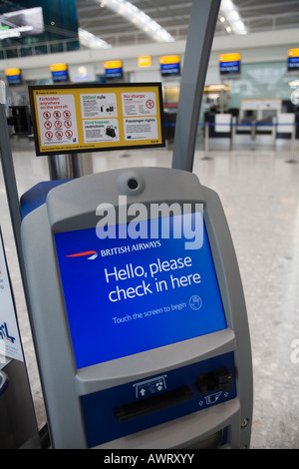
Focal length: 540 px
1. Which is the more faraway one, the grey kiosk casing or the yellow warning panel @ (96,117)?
Farther: the yellow warning panel
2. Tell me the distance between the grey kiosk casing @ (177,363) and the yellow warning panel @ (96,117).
Approximately 65.7 centimetres.
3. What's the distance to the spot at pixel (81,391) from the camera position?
Close to 103.9 centimetres.
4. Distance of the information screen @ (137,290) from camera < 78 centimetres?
no
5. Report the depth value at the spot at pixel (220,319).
The depth is 117.9 centimetres.
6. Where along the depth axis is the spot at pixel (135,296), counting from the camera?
The camera is 113.5 centimetres from the spot at pixel (135,296).
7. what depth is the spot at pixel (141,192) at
I'd estimate 112.3 centimetres.
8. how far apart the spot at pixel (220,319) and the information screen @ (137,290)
19.9 centimetres
